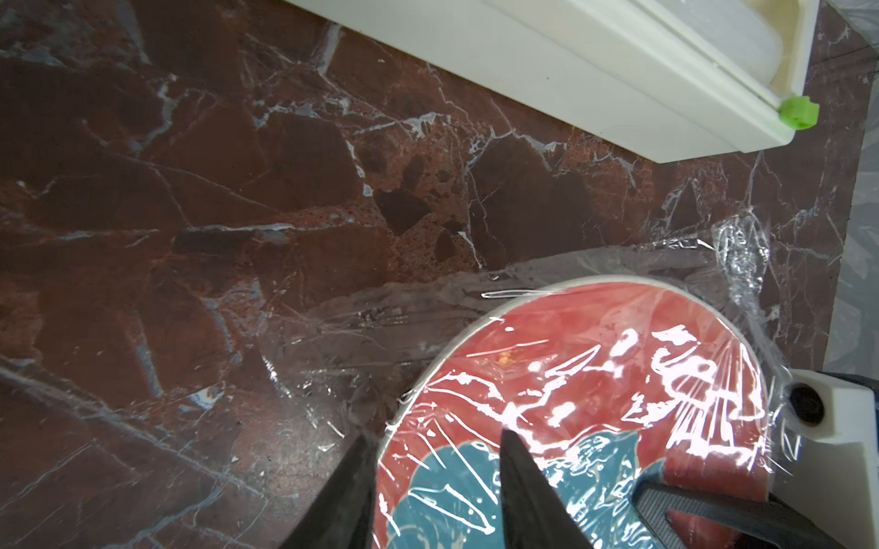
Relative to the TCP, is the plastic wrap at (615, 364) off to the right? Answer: Yes
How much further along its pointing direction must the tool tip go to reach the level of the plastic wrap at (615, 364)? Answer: Along the gripper's pointing direction, the plastic wrap at (615, 364) lies ahead of the fingertips by 5.0 cm.
